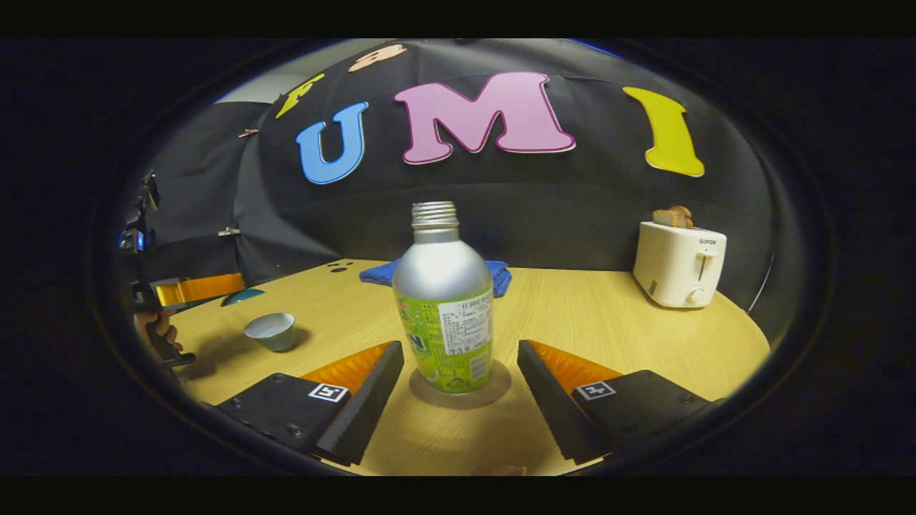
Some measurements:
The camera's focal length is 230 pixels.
1. Find the true width of the bottle. Tell me briefly.
The real width of the bottle is roughly 0.065 metres.
